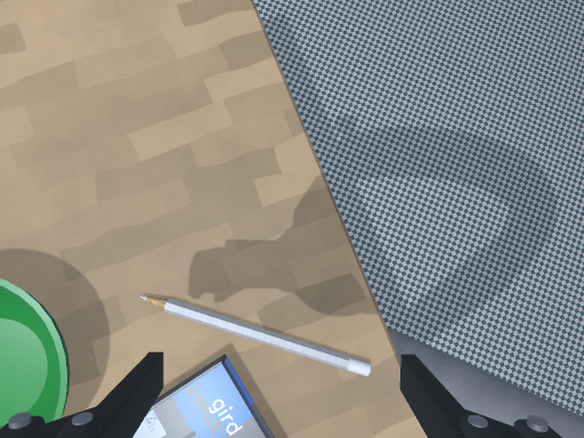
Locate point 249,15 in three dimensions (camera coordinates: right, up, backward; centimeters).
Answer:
(-2.7, 13.0, -24.3)

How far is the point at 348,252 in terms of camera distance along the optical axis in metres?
0.226

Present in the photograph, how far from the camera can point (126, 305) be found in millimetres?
214

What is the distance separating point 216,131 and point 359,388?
0.564 feet

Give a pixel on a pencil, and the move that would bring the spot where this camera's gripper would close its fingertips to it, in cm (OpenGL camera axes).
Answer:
[261, 335], offset (-1.3, -0.8, -6.9)

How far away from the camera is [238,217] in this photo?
0.737ft

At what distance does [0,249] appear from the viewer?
214mm

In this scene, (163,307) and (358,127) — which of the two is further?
(358,127)

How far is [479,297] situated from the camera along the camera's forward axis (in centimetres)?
104.5

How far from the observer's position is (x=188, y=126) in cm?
23.0

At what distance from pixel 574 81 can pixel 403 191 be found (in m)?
0.643

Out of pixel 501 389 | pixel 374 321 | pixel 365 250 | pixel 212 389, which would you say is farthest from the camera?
pixel 365 250

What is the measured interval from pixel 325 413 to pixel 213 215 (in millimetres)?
129

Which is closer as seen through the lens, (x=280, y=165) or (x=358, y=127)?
(x=280, y=165)

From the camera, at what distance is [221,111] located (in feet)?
0.764

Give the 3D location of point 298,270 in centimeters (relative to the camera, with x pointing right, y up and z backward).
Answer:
(0.4, -3.0, -22.3)

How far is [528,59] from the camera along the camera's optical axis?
1.153 meters

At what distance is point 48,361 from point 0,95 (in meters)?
0.157
